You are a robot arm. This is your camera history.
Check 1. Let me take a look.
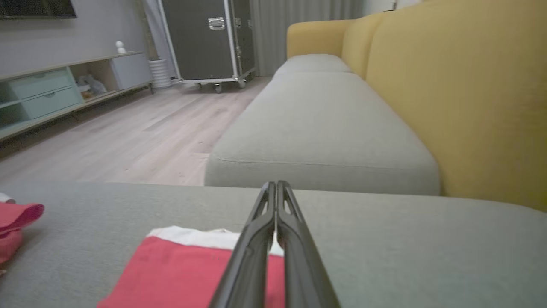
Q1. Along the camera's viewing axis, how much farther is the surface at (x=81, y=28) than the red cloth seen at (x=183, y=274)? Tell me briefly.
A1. 1.85 meters more distance.

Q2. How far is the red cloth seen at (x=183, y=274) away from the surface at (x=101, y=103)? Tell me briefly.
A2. I'd say 3.13 meters.

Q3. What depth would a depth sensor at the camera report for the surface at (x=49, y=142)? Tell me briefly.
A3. Somewhere near 1.54 meters.

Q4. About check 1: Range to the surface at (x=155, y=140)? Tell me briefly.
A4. 1.44 meters.

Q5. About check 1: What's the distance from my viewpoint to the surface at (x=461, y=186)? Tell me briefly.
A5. Looks like 0.43 meters.

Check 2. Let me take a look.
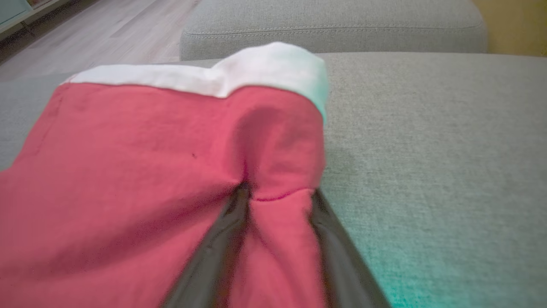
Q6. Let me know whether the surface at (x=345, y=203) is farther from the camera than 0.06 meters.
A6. Yes

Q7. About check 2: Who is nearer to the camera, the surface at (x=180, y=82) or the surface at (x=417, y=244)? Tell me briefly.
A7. I'd say the surface at (x=417, y=244).

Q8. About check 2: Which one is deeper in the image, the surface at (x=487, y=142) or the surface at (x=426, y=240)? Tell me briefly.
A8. It's the surface at (x=487, y=142).

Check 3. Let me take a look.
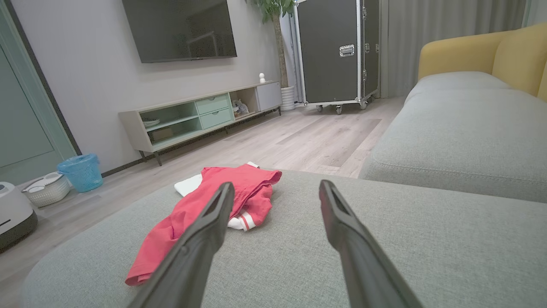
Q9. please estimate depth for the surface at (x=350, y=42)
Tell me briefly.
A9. Roughly 2.18 meters.

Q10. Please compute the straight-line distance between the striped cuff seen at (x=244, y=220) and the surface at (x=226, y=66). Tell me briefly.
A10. Roughly 2.79 meters in a straight line.

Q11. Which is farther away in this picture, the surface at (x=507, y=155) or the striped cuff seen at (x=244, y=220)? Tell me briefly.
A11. That would be the surface at (x=507, y=155).

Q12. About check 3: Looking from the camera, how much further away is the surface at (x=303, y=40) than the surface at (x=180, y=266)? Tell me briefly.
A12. Approximately 2.36 meters.

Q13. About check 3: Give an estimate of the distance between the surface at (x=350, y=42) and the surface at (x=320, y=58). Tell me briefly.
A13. Just about 0.35 meters.

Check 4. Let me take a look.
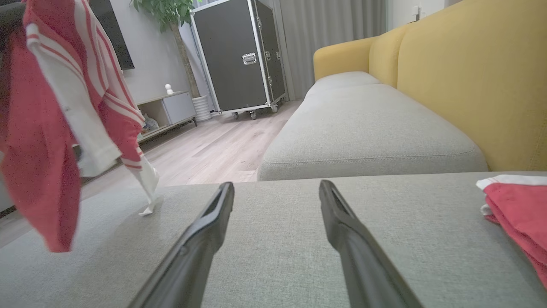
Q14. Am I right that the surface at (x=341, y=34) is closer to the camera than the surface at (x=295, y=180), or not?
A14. No

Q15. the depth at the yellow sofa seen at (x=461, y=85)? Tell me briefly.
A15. I'd say 0.58 meters.

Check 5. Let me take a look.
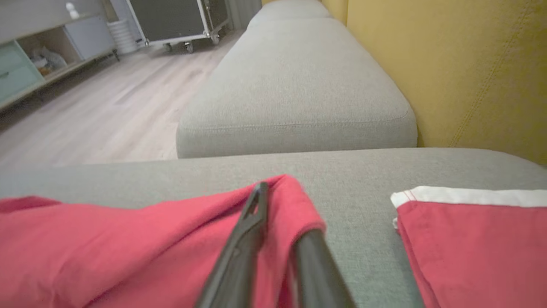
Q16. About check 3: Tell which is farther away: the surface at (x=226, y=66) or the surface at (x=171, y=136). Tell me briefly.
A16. It would be the surface at (x=226, y=66).

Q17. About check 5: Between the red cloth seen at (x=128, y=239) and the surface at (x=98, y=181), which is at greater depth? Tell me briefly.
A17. The farther one is the surface at (x=98, y=181).

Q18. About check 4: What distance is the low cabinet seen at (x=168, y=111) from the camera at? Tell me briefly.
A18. Around 2.49 meters.

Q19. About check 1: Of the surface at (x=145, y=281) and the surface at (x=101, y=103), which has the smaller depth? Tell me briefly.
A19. I'd say the surface at (x=145, y=281).

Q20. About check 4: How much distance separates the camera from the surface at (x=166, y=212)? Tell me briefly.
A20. Close to 0.36 meters.

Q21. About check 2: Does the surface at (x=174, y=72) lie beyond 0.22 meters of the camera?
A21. No

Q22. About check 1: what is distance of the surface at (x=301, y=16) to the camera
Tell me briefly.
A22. 2.81 meters, roughly.

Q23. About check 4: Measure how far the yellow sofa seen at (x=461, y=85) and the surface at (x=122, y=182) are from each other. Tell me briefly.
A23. Roughly 2.00 meters.

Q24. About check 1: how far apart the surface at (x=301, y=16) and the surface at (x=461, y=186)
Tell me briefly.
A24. My estimate is 3.19 meters.

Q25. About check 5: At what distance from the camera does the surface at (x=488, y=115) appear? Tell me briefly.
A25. It's about 0.35 meters away.

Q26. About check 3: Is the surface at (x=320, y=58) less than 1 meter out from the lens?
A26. No

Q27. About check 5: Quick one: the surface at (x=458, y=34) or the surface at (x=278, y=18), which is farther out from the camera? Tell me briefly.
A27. The surface at (x=278, y=18) is more distant.

